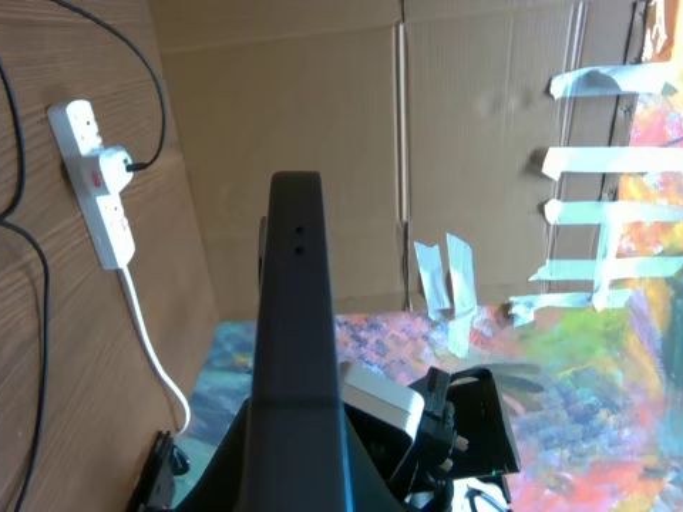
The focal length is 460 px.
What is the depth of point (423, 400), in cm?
20.3
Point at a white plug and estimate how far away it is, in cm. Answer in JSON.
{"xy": [94, 164], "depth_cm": 51.8}
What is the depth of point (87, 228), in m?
0.565
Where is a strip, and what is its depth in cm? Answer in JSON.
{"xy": [565, 158], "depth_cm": 91.4}
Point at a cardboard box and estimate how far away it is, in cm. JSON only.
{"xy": [379, 93], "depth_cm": 88.0}
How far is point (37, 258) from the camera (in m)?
0.471
